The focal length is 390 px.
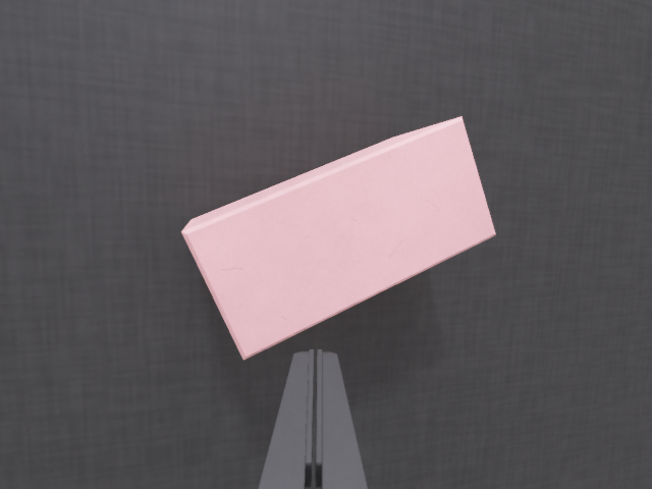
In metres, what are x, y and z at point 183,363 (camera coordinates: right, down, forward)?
(-0.064, 0.054, 0.178)

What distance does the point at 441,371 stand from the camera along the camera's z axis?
0.713ft

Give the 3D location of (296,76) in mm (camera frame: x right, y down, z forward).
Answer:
(-13, -75, 176)

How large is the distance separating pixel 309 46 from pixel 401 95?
0.049 metres

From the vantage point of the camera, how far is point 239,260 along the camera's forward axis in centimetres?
12.2

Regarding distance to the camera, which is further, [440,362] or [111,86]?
[440,362]

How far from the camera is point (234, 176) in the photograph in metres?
0.174

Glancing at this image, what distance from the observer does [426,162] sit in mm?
135

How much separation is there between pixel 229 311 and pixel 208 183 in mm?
71

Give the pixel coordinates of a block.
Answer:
(339, 233)

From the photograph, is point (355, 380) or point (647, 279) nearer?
point (355, 380)

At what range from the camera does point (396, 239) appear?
13.5cm

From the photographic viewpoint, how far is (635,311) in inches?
9.92

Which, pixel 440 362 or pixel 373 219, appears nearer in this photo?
pixel 373 219

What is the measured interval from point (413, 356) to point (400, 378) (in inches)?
0.54

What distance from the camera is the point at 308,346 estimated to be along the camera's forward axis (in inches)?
7.63

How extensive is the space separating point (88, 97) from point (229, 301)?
10.4 centimetres

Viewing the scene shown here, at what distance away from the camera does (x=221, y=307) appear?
122mm
